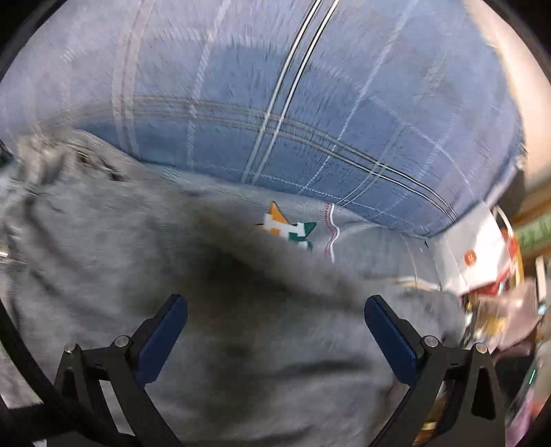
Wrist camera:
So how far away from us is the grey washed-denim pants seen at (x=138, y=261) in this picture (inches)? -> Approximately 6.6 inches.
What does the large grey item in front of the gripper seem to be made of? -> It seems to be made of cloth.
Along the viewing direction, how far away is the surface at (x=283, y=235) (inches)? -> Approximately 10.0 inches.
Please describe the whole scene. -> Two black gripper fingers reach in over a pile of soft items. A grey, faded-looking cloth lies in front, with a blue item marked by pale lines behind it. Some patterned, colourful material shows at the right edge.
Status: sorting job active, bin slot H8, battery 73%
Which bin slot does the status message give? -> The status message gives bin slot H8.
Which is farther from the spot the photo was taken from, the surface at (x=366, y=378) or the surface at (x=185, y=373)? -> The surface at (x=366, y=378).
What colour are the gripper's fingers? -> The gripper's fingers are black.
